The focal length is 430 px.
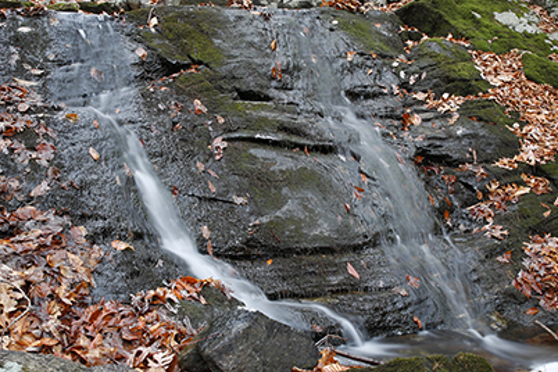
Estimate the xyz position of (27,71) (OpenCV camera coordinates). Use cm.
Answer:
(-386, -175, 653)

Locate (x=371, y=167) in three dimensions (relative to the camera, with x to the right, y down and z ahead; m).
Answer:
(1.54, -0.31, 7.19)

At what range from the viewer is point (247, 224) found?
224 inches

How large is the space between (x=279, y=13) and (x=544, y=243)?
22.3 ft

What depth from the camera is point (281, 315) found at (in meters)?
4.93

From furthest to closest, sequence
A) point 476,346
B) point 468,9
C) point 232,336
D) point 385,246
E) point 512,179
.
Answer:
point 468,9 → point 512,179 → point 385,246 → point 476,346 → point 232,336

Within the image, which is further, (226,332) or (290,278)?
(290,278)

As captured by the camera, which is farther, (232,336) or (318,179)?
(318,179)

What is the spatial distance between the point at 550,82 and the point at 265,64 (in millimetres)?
6365

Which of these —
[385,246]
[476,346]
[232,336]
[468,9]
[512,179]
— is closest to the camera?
[232,336]

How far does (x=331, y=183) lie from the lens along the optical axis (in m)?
6.52

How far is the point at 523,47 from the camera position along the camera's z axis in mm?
10385

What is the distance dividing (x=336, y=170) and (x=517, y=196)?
314cm

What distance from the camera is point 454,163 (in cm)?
766

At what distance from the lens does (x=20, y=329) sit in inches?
136

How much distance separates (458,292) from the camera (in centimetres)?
605

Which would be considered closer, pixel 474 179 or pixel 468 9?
pixel 474 179

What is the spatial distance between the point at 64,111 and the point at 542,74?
31.8 feet

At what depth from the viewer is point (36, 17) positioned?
24.1ft

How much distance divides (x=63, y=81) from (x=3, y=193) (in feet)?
8.93

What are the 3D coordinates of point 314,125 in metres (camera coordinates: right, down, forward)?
(0.60, -1.03, 7.33)

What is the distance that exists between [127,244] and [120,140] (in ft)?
6.01

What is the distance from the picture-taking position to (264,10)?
31.0 feet
